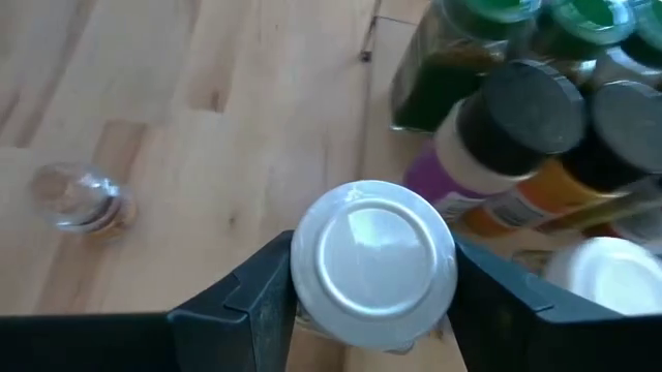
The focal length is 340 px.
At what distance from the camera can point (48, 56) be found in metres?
0.278

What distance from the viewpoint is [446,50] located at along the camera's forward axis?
0.177 m

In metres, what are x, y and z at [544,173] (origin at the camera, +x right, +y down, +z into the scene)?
(0.099, -0.007, 0.159)

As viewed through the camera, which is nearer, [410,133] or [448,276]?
[448,276]

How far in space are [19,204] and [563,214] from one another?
0.347 m

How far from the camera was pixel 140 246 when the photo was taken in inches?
9.27

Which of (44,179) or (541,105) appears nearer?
(541,105)

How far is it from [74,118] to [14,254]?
108 millimetres

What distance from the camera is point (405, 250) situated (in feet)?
0.271

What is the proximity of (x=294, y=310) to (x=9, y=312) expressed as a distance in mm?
232

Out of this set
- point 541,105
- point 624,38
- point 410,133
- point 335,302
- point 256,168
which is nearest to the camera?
point 335,302

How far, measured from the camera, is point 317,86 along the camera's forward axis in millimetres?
311

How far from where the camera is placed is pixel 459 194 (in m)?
0.170

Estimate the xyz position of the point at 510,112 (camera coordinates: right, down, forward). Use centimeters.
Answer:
(6.8, -3.0, 13.1)

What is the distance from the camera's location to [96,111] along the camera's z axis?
267 millimetres

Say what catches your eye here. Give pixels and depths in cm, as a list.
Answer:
- white-lidded jar [372, 259]: 8.1 cm

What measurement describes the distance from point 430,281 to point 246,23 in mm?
325

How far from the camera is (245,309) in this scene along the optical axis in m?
0.060
